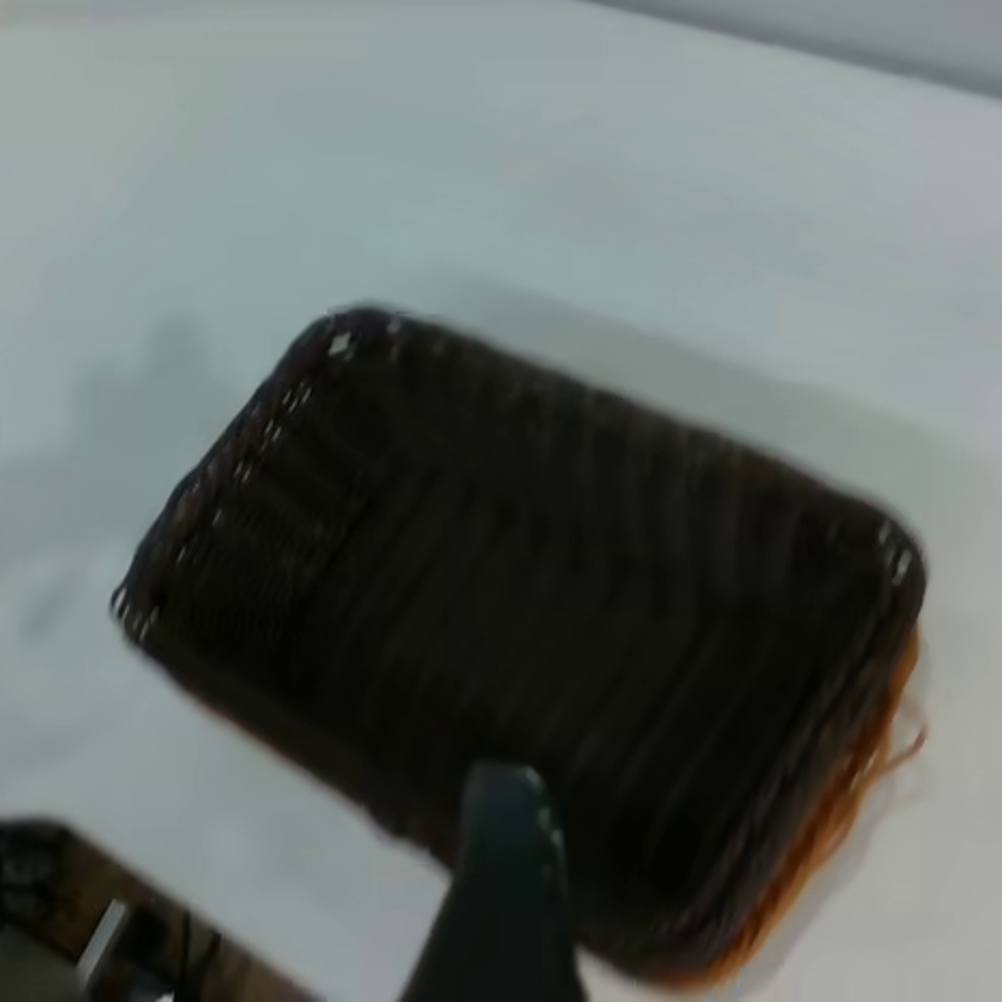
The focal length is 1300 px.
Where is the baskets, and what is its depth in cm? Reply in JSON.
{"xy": [534, 613], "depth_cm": 64.0}
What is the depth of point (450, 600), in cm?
65.8
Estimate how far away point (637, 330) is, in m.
0.721
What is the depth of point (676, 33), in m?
0.799
